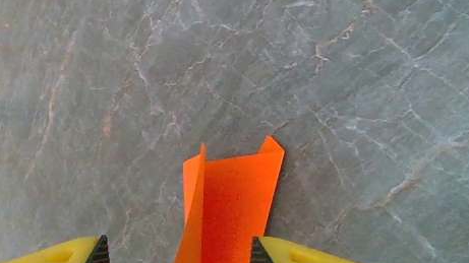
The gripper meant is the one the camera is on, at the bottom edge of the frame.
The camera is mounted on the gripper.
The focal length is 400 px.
distance camera to the orange sheet @ (228, 192) - 8.8 inches.
the orange sheet @ (228, 192) horizontal offset from tool tip - Right 1.1 inches.
